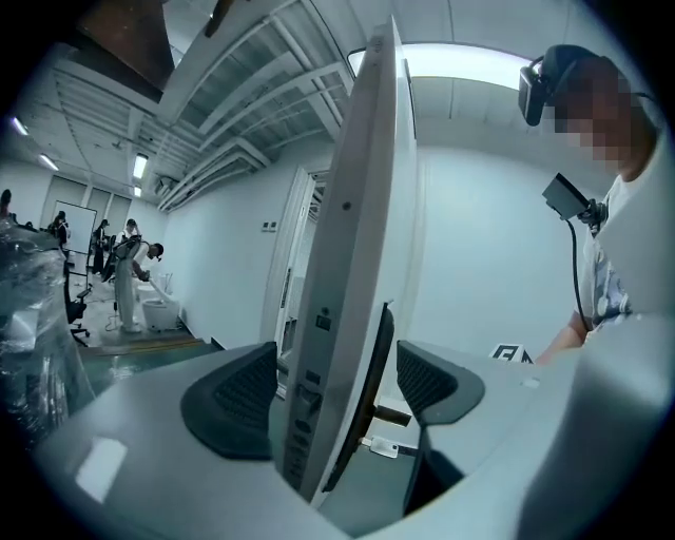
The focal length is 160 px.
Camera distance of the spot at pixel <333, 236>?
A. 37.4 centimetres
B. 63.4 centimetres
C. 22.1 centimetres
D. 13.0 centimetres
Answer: D. 13.0 centimetres
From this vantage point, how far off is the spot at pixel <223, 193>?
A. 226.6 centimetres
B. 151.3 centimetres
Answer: A. 226.6 centimetres
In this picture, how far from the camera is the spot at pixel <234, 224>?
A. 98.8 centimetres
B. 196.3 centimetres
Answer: B. 196.3 centimetres
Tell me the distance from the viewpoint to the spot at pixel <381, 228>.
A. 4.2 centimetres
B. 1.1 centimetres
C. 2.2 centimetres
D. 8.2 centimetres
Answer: D. 8.2 centimetres
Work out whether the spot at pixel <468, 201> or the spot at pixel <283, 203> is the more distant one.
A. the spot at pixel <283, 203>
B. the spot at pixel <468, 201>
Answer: A. the spot at pixel <283, 203>
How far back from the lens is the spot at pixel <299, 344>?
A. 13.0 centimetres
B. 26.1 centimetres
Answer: A. 13.0 centimetres
